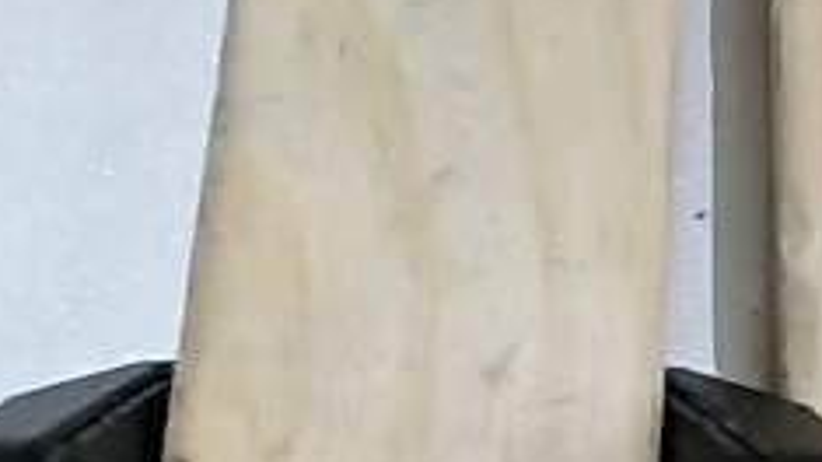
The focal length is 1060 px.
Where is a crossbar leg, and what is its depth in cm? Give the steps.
Location: (428, 225)
Opposite edges: (212, 147), (669, 183)
Span in pixels = √((669 − 212)² + (183 − 147)²) = 458 px
True span ≈ 4.0 cm
Depth = focal length × true span / span in pixels = 1060 × 4.0 / 458 = 9.3 cm
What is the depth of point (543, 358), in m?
0.086
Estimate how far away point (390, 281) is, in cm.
8.7
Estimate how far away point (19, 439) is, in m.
0.072
